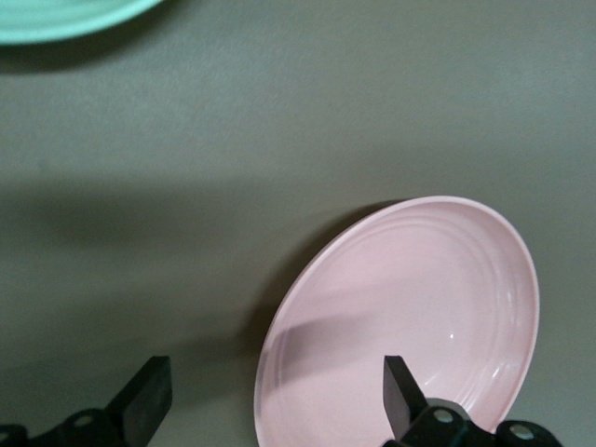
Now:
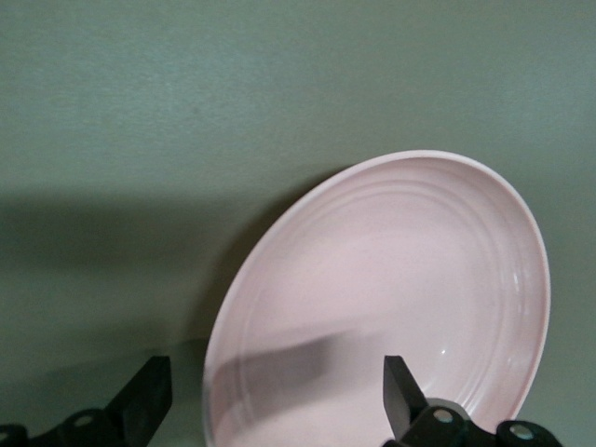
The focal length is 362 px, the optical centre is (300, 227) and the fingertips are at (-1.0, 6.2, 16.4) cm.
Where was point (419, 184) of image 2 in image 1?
[425, 218]
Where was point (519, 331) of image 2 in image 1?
[512, 339]
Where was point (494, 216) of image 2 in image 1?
[491, 244]
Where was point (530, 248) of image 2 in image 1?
[522, 271]
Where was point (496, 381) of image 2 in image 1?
[492, 380]
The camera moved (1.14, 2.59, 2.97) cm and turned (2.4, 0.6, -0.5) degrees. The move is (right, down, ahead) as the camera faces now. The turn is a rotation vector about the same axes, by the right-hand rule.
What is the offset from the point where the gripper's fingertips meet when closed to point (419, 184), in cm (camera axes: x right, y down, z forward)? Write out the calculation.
Same point in image 1: (425, 218)
Lens distortion: small
With the camera's turn undone = (425, 218) rotated by (-2.4, -0.6, 0.5) degrees = (421, 234)
Shift in y = 234 - 184 = 50 px
Pixels from centre = 234 - 227 = 7 px
Depth = (focal length * move down - pixels from centre * move ahead) / shift = (362 * 2.59 - 7 * 2.97) / 50 = (937.58 - 20.79) / 50 = 916.79 / 50 = 18.3 cm
Right of the camera = (x - centre x) * depth / focal length = (419 - 300) * 18.3 / 362 = 6.0 cm
Down from the camera = (y - centre y) * depth / focal length = (184 - 227) * 18.3 / 362 = -2.2 cm
From the fingertips = (right, down, depth) - fingertips = (6.0, -2.2, 18.3) - (-1.0, 6.2, 16.4) = (7.0, -8.4, 1.9) cm
Would the fingertips close on that exact spot? no
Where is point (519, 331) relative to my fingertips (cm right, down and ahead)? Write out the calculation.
Same point in image 1: (512, 339)
Lens distortion: small
With the camera's turn undone = (512, 339) rotated by (-2.4, -0.6, 0.5) degrees = (509, 357)
Shift in y = 357 - 331 = 26 px
Pixels from centre = 357 - 227 = 130 px
Depth = (focal length * move down - pixels from centre * move ahead) / shift = (362 * 2.59 - 130 * 2.97) / 26 = (937.58 - 386.1) / 26 = 551.48 / 26 = 21.2 cm
Right of the camera = (x - centre x) * depth / focal length = (519 - 300) * 21.2 / 362 = 12.8 cm
Down from the camera = (y - centre y) * depth / focal length = (331 - 227) * 21.2 / 362 = 6.1 cm
From the fingertips = (right, down, depth) - fingertips = (12.8, 6.1, 21.2) - (-1.0, 6.2, 16.4) = (13.8, -0.1, 4.8) cm
Would the fingertips close on that exact spot? no
